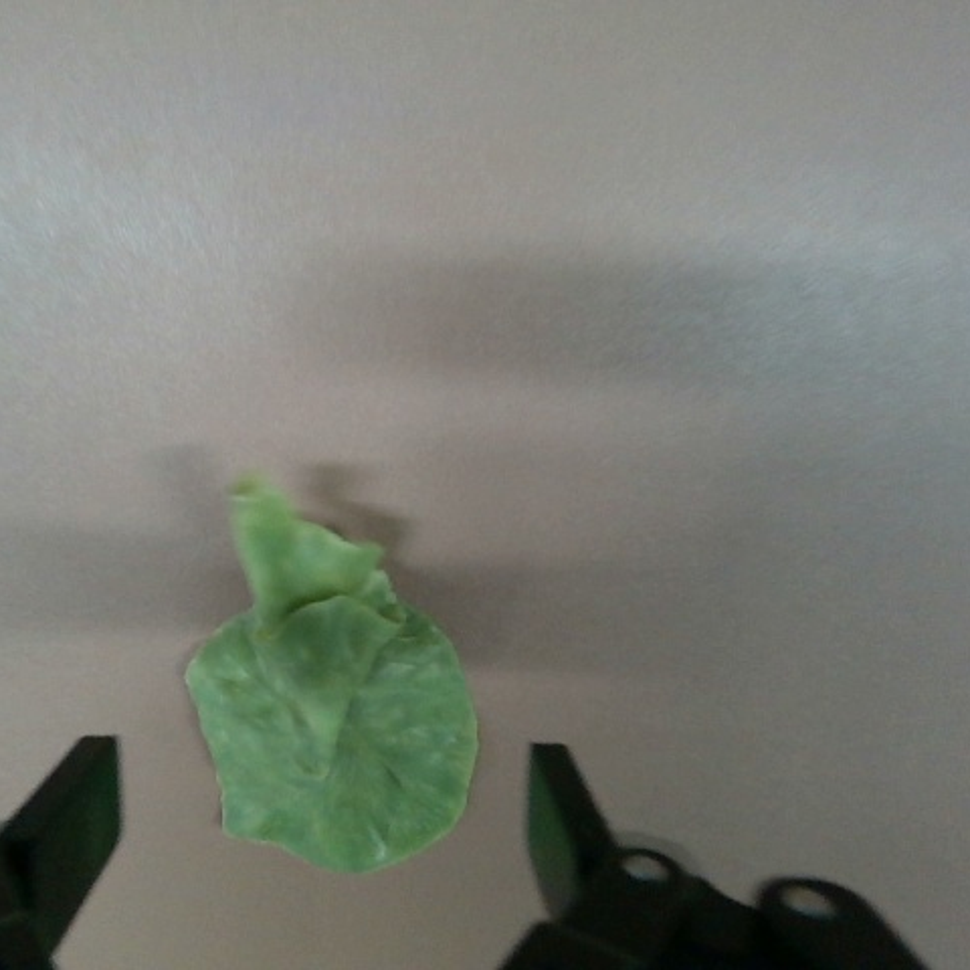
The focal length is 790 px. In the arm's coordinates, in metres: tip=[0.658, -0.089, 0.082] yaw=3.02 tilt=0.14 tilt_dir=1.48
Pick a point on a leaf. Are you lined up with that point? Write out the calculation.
Leaf: at (328, 720)
Where the gripper would land: (338, 649)
Error right in the image ≈ -0.004 m
Error up in the image ≈ -0.027 m
Image right, in the arm's axes = (cos(yaw), sin(yaw)) = (cos(3.02), sin(3.02)) = (-0.993, 0.121)
Image up, in the arm's axes = (-sin(yaw), cos(yaw)) = (-0.121, -0.993)
Move = error right × image right + error up × image up = -0.004 × (-0.993, 0.121) + (-0.027) × (-0.121, -0.993) = (0.007, 0.026) m
Goal = tip + move = (0.658, -0.089) + (0.007, 0.026) = (0.665, -0.063) m
Distance to move = √(0.007² + 0.026²) = 0.027 m
Lined up (within 0.02 m)? 0.027 ≥ 0.02, so no
